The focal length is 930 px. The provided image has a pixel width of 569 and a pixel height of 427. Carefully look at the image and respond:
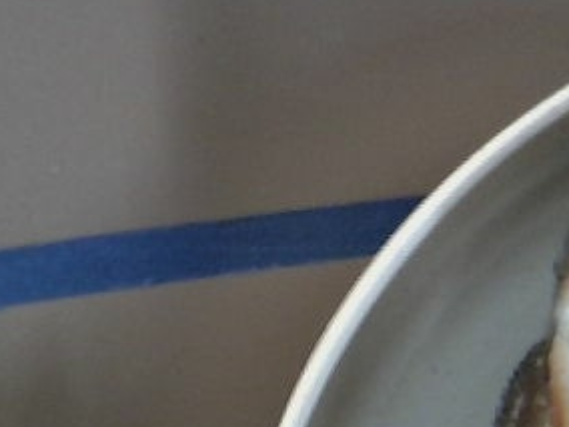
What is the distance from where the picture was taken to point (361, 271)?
6.61 inches

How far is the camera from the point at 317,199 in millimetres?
164

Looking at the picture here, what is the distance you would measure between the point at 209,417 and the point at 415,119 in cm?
6.4

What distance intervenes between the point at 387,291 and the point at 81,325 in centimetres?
5.1

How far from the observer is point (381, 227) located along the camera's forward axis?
16.8 centimetres

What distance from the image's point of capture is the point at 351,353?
0.507 feet

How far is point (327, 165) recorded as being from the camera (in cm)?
16.3

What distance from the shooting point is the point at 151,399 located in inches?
6.28

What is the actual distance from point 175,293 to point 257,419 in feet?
0.09

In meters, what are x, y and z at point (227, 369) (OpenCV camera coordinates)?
(-0.010, 0.028, 0.163)

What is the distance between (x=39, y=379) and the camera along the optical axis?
0.15 meters

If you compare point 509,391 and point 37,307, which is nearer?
point 37,307

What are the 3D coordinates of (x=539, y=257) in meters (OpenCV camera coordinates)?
(0.044, 0.008, 0.168)

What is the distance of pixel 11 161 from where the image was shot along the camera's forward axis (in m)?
0.15

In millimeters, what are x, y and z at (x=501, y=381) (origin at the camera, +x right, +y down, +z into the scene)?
(38, 30, 172)

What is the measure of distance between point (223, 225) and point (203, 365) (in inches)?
0.98

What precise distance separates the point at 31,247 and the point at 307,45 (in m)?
0.06

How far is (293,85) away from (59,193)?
4.3 centimetres

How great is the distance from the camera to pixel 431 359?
0.17 metres
